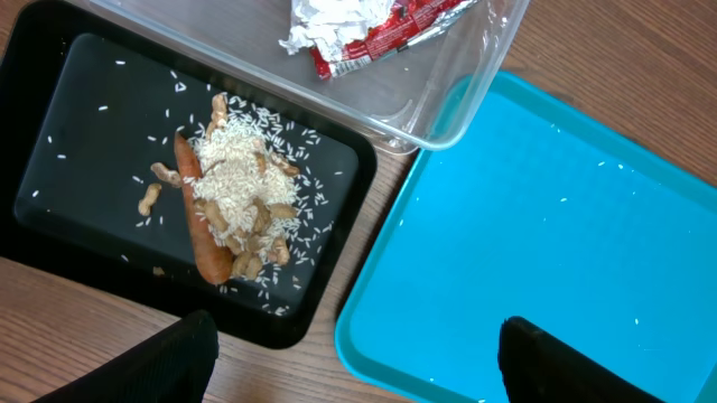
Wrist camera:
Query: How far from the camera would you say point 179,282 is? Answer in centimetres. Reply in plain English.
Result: Point 179,282 appears at a camera distance of 31.5 cm.
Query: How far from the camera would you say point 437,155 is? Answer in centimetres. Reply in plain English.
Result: Point 437,155 appears at a camera distance of 32.7 cm.
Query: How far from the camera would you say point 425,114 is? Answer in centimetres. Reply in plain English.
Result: Point 425,114 appears at a camera distance of 31.6 cm.
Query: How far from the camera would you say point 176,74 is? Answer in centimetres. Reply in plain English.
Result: Point 176,74 appears at a camera distance of 29.5 cm.
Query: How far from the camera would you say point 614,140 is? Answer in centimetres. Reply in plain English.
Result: Point 614,140 appears at a camera distance of 33.1 cm.
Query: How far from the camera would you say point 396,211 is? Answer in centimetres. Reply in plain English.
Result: Point 396,211 appears at a camera distance of 31.9 cm.
